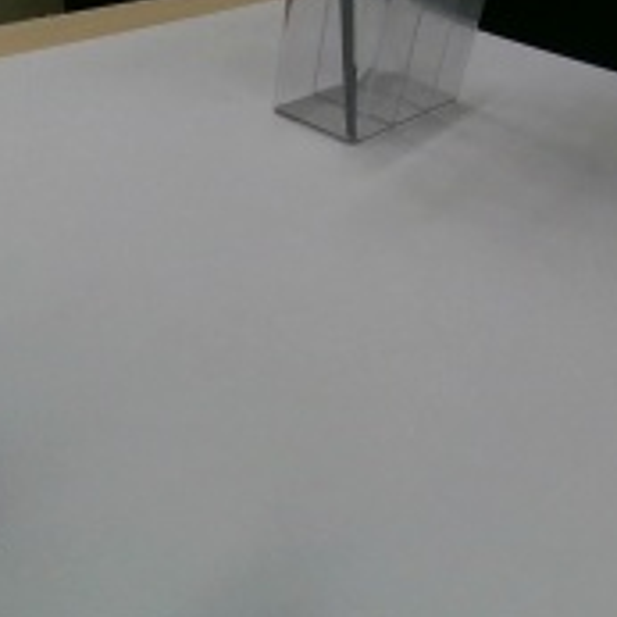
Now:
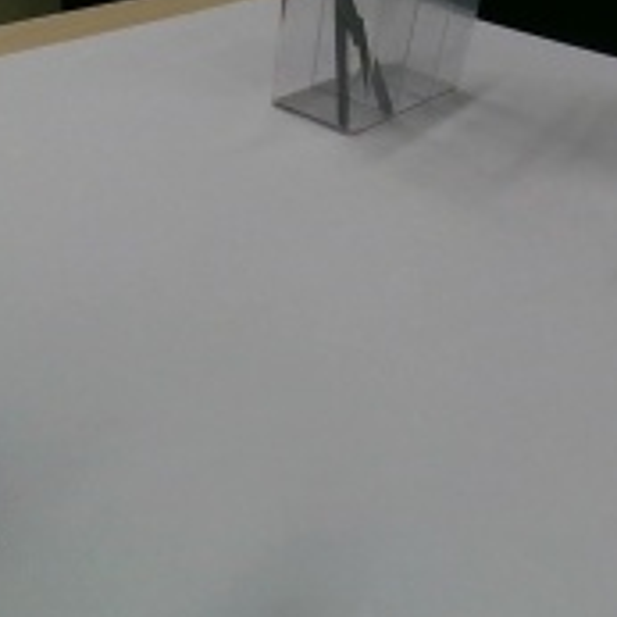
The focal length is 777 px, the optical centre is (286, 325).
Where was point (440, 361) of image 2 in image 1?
[436, 371]
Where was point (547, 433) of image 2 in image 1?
[541, 444]
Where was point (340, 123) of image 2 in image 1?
[347, 132]
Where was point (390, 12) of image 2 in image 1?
[393, 22]
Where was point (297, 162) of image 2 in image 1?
[298, 168]
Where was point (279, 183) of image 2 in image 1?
[280, 189]
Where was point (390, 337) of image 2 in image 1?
[387, 345]
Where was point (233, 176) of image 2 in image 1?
[234, 181]
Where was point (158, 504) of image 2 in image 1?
[155, 508]
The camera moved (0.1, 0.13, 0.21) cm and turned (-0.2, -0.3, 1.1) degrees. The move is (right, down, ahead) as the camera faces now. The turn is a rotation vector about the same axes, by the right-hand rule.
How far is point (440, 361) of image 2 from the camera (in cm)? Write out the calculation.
In image 1: (436, 371)
Lens distortion: small
With the camera's turn undone = (436, 371) rotated by (0.2, 0.3, -1.1) degrees = (441, 365)
Parallax in y = 365 - 361 = 4 px, too small to triangulate
Depth by eye ≈ 26.6 cm
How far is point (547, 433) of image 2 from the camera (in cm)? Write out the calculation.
In image 1: (541, 444)
Lens distortion: small
With the camera's turn undone = (541, 444) rotated by (0.2, 0.3, -1.1) degrees = (548, 436)
Parallax in y = 436 - 433 = 3 px, too small to triangulate
Depth by eye ≈ 24.3 cm
